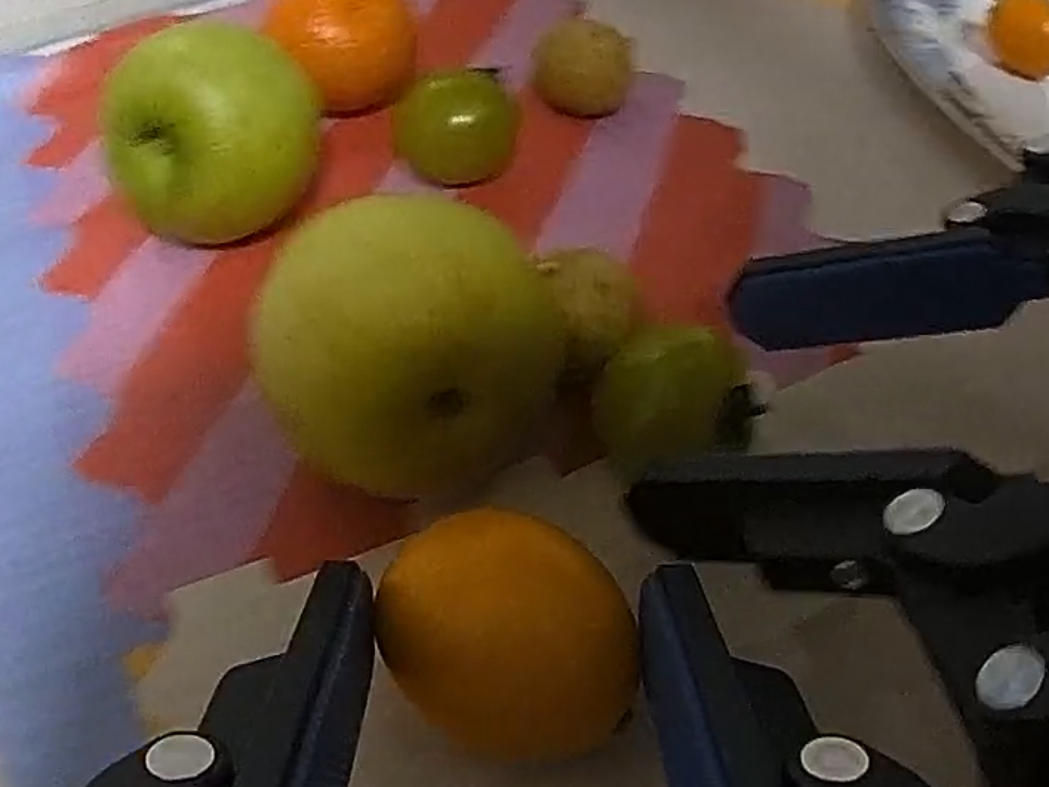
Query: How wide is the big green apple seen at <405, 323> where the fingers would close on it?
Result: 0.046 m
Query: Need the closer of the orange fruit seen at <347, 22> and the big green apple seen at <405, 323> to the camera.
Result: the big green apple
